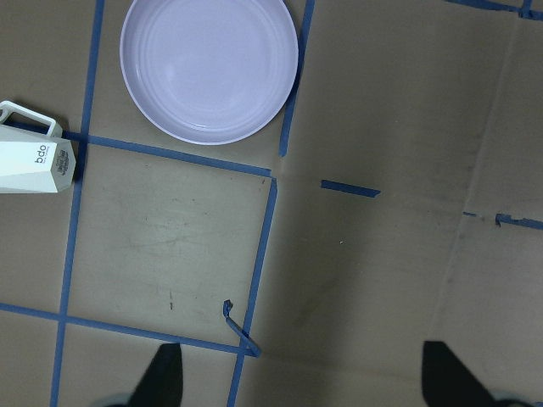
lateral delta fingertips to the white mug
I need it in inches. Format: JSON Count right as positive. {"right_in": -10.5}
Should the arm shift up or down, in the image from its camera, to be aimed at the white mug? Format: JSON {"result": "up"}
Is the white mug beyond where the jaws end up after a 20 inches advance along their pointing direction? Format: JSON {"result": false}
